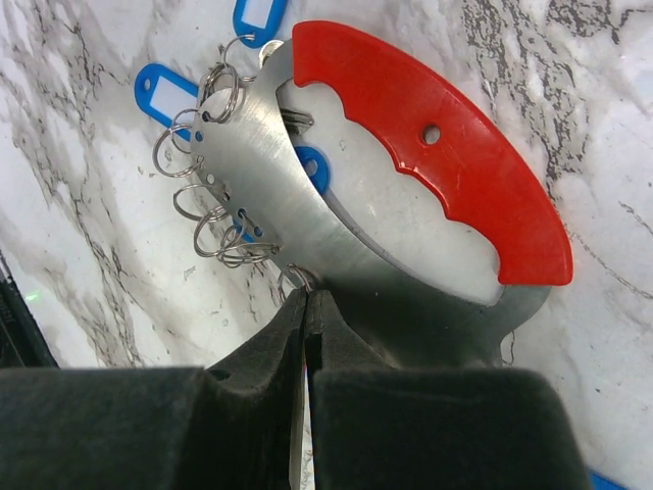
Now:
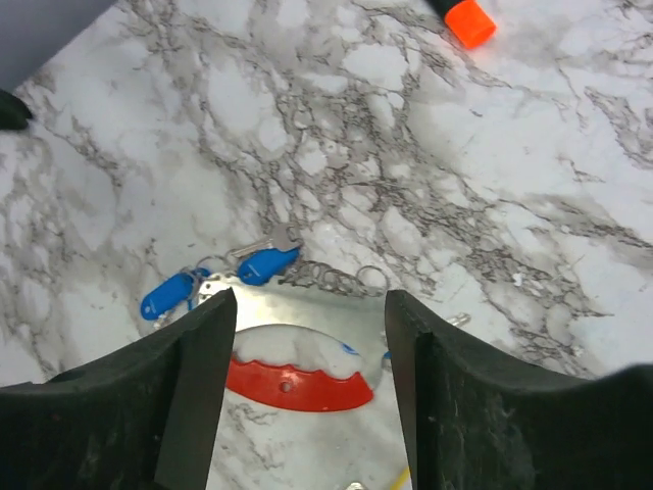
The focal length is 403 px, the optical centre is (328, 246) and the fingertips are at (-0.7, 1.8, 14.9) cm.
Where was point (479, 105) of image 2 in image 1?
out of view
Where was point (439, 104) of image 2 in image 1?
out of view
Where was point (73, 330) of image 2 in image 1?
[120, 203]
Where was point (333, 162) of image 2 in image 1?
out of view
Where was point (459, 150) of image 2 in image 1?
out of view
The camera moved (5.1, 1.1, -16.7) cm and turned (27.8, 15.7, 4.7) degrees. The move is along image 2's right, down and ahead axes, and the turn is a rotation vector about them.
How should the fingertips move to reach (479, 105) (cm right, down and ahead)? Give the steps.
In image 1: out of view, so can't triangulate
Estimated depth ≈ 30.3 cm
Right of the camera = (x - centre x) · depth / focal length = (479 - 328) · 30.3 / 403 = 11.4 cm
Down from the camera = (y - centre y) · depth / focal length = (105 - 246) · 30.3 / 403 = -10.6 cm
Offset = (right, down, depth) - fingertips = (11.4, -10.6, 30.3) - (-0.7, 1.8, 14.9) = (12.1, -12.4, 15.4) cm
Between the fingers? no
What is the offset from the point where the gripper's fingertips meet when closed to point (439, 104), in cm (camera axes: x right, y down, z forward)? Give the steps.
In image 1: out of view, so can't triangulate
Estimated depth ≈ 30.9 cm
Right of the camera = (x - centre x) · depth / focal length = (439 - 328) · 30.9 / 403 = 8.5 cm
Down from the camera = (y - centre y) · depth / focal length = (104 - 246) · 30.9 / 403 = -10.9 cm
Offset = (right, down, depth) - fingertips = (8.5, -10.9, 30.9) - (-0.7, 1.8, 14.9) = (9.2, -12.7, 16.0) cm
Between the fingers? no
